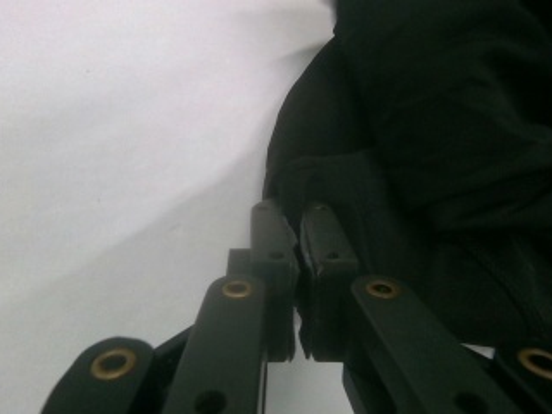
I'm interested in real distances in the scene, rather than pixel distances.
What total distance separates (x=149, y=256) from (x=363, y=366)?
0.252ft

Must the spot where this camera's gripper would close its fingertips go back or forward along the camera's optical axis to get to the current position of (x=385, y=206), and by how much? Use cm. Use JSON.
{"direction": "forward", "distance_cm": 4.1}

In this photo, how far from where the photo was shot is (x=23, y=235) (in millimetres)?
108

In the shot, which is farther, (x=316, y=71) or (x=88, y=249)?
(x=316, y=71)

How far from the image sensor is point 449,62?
15.8 centimetres

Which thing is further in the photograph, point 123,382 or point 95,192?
point 95,192

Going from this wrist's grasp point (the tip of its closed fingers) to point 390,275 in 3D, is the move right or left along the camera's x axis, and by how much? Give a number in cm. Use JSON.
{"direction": "right", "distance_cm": 3.7}

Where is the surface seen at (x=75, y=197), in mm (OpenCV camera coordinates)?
(-67, -3, 120)

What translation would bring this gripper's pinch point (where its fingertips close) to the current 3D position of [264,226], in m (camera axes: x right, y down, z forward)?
(-0.006, -0.002, -0.020)

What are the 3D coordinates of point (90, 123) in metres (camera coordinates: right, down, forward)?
(-0.070, -0.032, 0.136)

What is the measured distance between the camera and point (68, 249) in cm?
11.1

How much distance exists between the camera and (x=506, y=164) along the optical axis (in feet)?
0.509

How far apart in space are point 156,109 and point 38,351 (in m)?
0.097

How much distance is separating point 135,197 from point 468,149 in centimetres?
13.2

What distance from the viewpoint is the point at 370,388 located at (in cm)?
6.8

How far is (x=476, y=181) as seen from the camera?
15.5 centimetres

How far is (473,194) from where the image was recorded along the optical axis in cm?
15.7

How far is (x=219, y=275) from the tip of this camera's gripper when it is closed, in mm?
29

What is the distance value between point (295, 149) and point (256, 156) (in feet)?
0.055

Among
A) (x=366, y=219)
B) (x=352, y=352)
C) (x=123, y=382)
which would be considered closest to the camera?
(x=123, y=382)

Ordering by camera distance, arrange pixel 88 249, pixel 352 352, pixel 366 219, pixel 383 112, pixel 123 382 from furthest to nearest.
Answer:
pixel 383 112
pixel 366 219
pixel 88 249
pixel 352 352
pixel 123 382

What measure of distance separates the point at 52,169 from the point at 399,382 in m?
0.122

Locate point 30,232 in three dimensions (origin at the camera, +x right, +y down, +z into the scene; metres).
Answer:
(-0.076, 0.008, 0.110)

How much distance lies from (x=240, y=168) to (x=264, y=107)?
1.51 inches

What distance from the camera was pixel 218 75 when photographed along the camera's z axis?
0.172m

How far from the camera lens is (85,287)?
0.353 ft

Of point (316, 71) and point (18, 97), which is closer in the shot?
point (18, 97)
